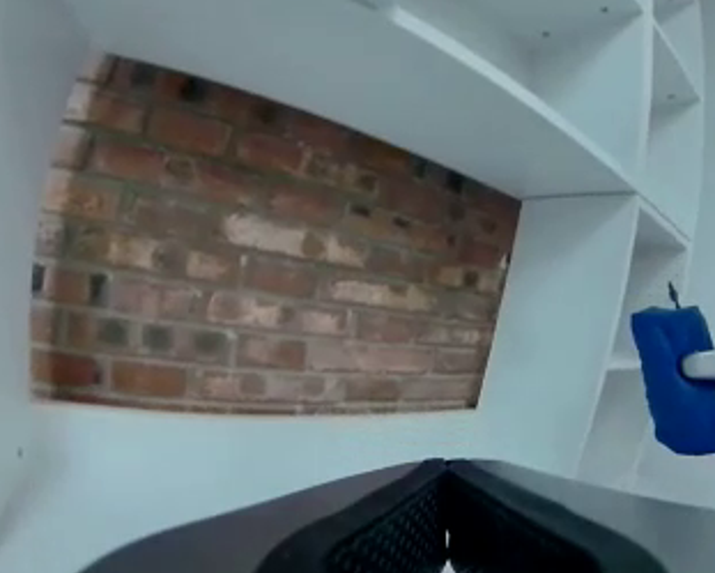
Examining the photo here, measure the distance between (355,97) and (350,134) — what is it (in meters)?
0.159

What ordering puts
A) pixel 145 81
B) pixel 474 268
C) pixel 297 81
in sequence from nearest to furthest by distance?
pixel 297 81 → pixel 145 81 → pixel 474 268

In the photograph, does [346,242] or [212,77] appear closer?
[212,77]

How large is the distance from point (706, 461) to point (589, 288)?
42.0 centimetres

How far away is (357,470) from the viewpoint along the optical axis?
1.677 feet

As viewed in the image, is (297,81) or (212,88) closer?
(297,81)

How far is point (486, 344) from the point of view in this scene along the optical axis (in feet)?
2.282

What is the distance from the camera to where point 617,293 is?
0.384 metres

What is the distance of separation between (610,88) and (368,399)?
660 mm

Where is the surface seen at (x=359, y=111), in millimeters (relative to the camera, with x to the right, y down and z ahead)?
(-3, -214, 405)

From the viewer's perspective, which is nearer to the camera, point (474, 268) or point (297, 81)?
point (297, 81)

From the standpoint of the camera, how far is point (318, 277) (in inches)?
21.46

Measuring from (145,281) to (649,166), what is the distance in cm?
93.6

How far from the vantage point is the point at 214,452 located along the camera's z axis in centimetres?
43.9

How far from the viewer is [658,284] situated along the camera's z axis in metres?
0.516

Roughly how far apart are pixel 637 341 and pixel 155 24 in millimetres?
539

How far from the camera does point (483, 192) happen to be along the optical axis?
63.8 centimetres

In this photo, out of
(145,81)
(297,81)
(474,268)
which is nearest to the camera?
(297,81)

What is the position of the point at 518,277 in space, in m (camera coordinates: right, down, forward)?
(0.277, -0.017, 0.557)

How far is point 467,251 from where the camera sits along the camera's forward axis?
64.5 centimetres

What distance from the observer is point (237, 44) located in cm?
30.1

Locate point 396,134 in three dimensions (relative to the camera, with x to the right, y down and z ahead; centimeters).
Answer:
(4.7, -20.5, 44.6)

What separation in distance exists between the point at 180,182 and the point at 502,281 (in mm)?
607
